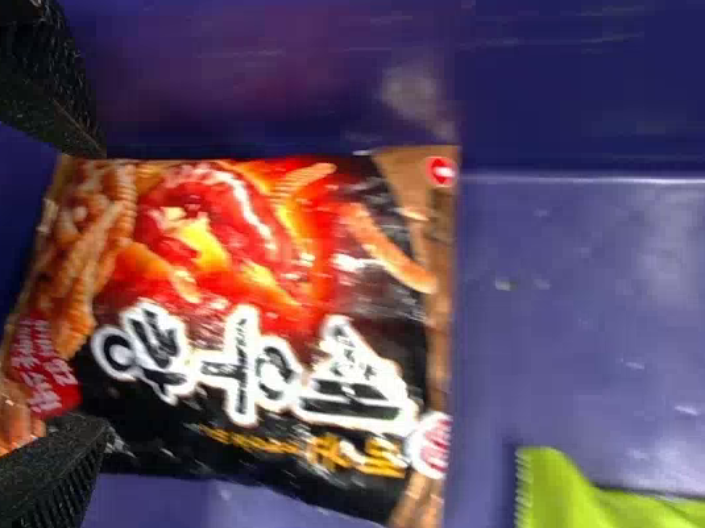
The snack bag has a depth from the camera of twenty-two centimetres.
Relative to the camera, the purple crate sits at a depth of twenty-three centimetres.
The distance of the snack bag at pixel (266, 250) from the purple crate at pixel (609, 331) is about fifteen centimetres.
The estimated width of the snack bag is fourteen centimetres.
